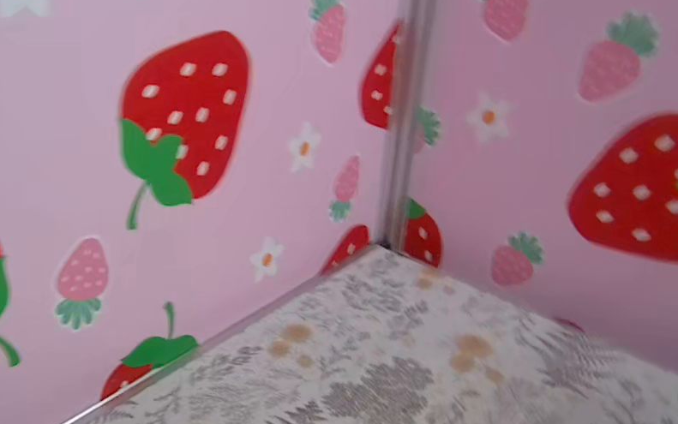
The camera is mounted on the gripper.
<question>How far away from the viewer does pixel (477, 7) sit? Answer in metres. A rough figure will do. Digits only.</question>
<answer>0.85</answer>
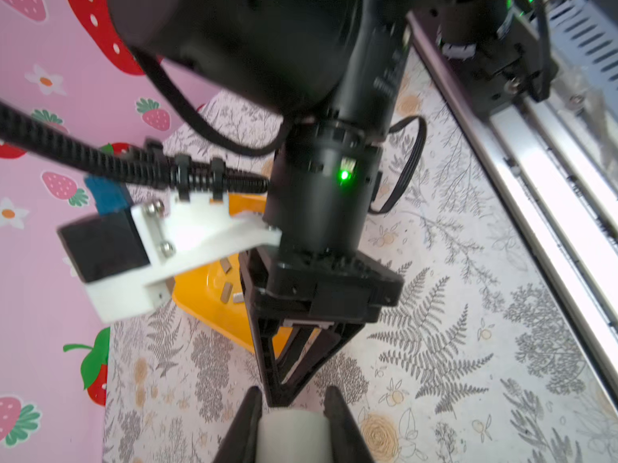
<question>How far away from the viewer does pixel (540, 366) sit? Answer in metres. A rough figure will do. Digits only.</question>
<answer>0.23</answer>
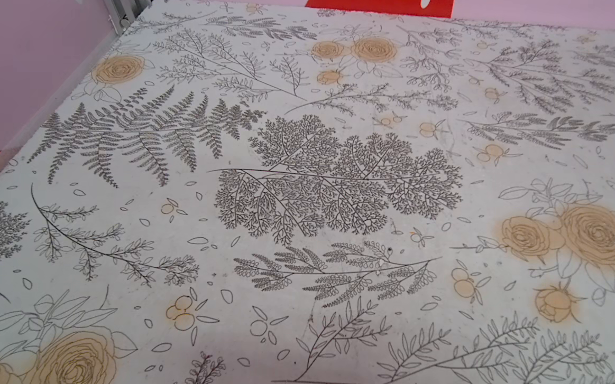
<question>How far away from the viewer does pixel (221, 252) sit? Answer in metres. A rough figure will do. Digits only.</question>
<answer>0.20</answer>
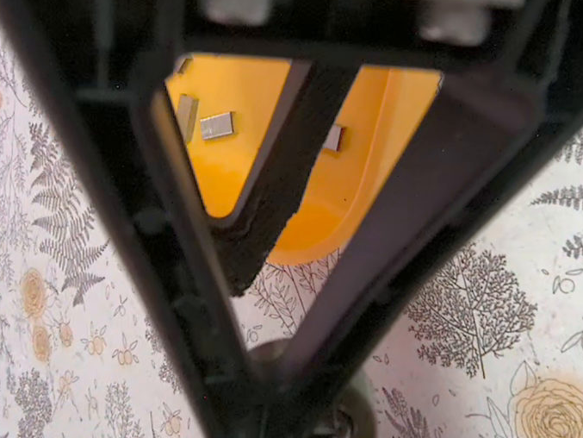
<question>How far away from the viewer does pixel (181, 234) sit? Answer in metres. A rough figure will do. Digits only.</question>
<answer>0.06</answer>
